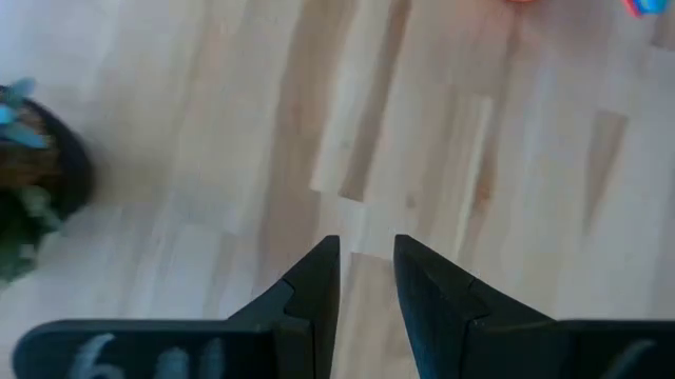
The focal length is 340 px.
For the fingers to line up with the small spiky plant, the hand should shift 6.9in left.
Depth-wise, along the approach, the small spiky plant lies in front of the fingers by 3.1in.
